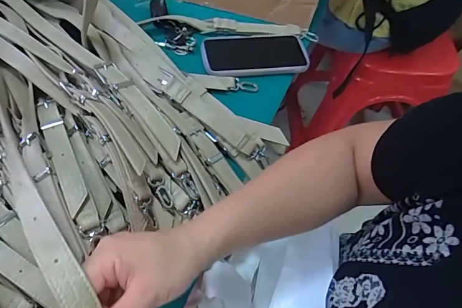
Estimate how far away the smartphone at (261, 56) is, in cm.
56.1
